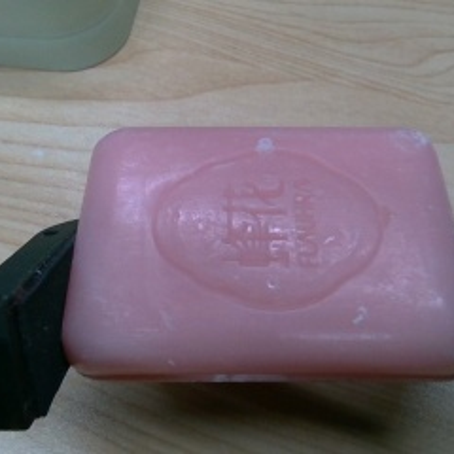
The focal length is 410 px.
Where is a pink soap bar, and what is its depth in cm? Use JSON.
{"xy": [267, 250], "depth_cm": 7.2}
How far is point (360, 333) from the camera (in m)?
0.067
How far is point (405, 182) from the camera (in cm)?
7.8
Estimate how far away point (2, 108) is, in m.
0.140
